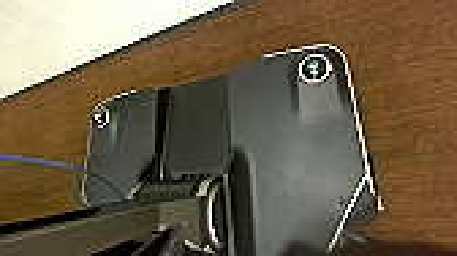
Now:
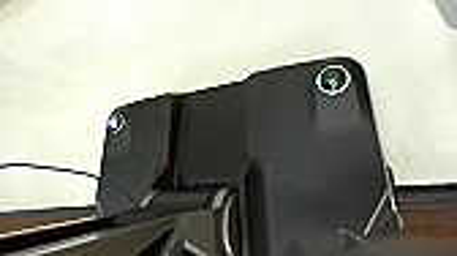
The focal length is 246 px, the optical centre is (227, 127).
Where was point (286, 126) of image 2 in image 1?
[270, 116]
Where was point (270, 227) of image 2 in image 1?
[256, 214]
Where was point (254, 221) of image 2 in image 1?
[240, 210]
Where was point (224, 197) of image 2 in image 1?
[208, 187]
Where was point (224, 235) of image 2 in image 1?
[209, 224]
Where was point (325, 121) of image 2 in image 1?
[307, 109]
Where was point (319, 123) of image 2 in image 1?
[302, 112]
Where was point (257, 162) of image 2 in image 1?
[241, 152]
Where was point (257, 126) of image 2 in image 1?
[241, 116]
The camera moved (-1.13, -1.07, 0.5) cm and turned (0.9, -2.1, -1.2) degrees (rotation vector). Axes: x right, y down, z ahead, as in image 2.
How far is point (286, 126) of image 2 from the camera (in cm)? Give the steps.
Same point in image 1: (270, 116)
Lens distortion: small
With the camera's turn undone = (270, 116) rotated by (-0.9, 2.1, 1.2) degrees = (280, 121)
Disparity in x = 280 − 286 = -6 px, too small to triangulate
Depth ≈ 45.8 cm
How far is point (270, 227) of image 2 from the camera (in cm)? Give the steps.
Same point in image 1: (256, 214)
Lens distortion: small
With the camera's turn undone = (256, 214) rotated by (-0.9, 2.1, 1.2) degrees = (263, 220)
Disparity in x = 263 − 270 = -7 px, too small to triangulate
Depth ≈ 42.4 cm
